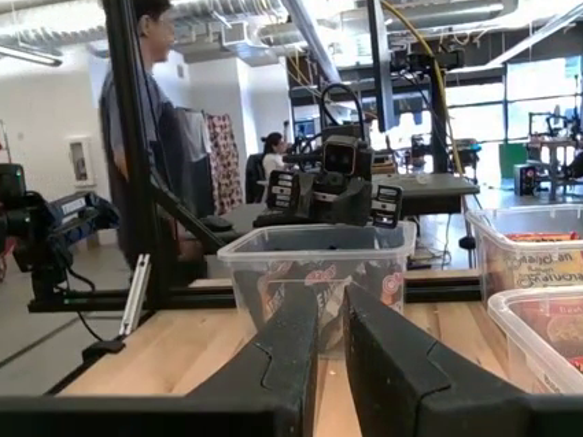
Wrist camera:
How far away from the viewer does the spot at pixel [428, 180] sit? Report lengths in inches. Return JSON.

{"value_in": 49.0}

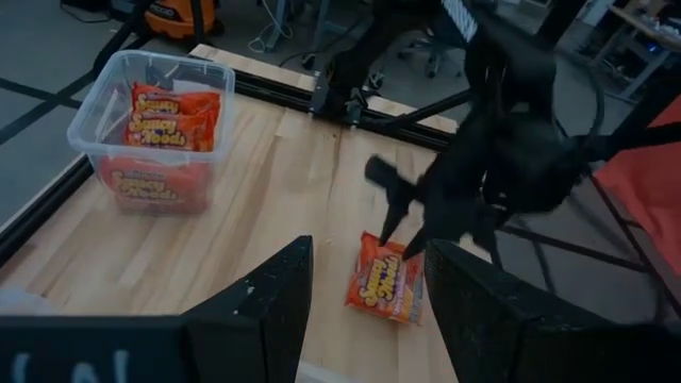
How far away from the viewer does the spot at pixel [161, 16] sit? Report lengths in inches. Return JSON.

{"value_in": 93.5}

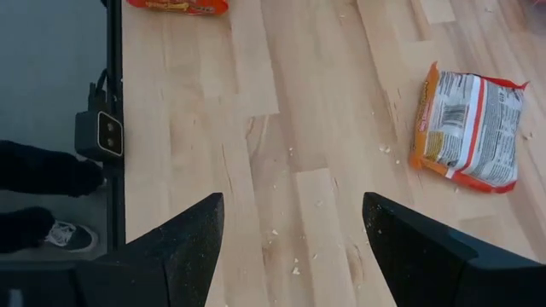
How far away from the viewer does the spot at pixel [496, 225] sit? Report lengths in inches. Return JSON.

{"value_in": 12.6}

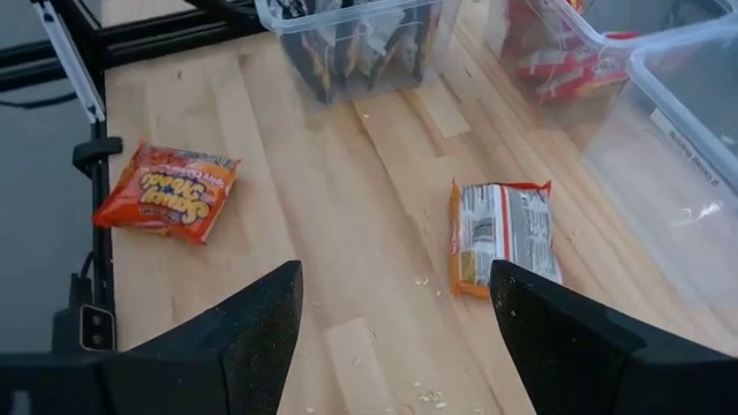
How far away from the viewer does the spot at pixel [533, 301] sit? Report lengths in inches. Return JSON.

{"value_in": 3.3}

